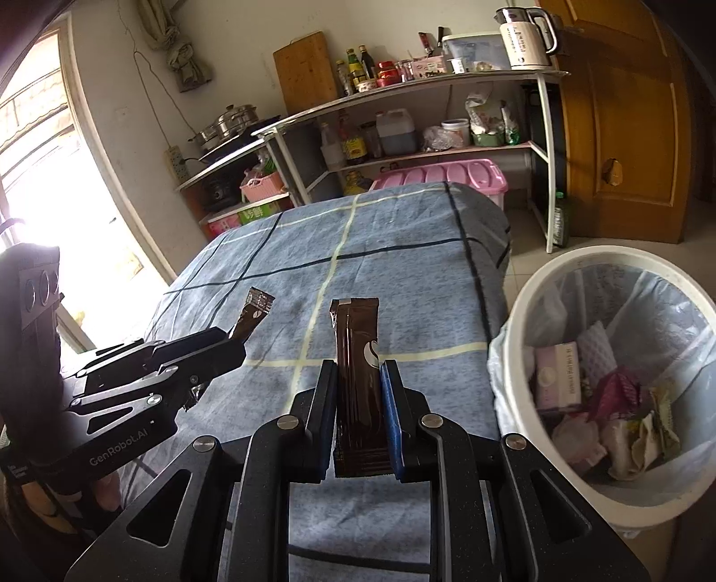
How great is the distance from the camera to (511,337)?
0.17 meters

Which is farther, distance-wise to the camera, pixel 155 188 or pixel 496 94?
pixel 155 188

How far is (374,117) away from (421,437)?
1.37 meters

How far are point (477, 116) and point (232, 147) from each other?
41.77 inches

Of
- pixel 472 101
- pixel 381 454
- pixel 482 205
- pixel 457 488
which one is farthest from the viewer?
pixel 472 101

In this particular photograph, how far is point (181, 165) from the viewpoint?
1.18 metres

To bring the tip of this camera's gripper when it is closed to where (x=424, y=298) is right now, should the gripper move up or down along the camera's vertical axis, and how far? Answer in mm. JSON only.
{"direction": "up", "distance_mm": 39}

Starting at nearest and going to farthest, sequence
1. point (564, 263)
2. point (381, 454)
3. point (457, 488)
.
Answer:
point (457, 488), point (381, 454), point (564, 263)

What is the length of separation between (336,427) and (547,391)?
0.16 m

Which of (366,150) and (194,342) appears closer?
(194,342)

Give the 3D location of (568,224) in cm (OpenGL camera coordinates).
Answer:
(88.7, 32.2, -86.2)

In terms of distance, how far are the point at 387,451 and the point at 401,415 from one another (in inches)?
1.17

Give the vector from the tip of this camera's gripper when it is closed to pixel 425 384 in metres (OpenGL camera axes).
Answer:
(0.048, -0.023, -0.057)

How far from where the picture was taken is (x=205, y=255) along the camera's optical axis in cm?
56.2

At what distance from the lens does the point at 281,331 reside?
0.28 metres

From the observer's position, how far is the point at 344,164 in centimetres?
123.9

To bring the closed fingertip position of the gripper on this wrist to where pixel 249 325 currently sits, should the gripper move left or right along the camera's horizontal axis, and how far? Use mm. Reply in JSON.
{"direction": "left", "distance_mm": 68}

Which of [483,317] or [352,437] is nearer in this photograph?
[352,437]

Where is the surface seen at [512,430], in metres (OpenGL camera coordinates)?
(0.089, -0.074, -0.126)

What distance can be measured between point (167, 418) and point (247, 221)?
4.740 ft

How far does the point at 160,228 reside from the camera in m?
1.17

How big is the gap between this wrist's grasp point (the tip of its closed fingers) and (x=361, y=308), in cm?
3.5

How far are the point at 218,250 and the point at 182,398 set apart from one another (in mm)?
514

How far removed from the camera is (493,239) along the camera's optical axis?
1.388 ft

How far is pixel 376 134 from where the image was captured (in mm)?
1106

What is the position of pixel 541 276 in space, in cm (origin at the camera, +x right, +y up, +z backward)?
(15.4, 2.1, -19.2)

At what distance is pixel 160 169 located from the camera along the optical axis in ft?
3.56
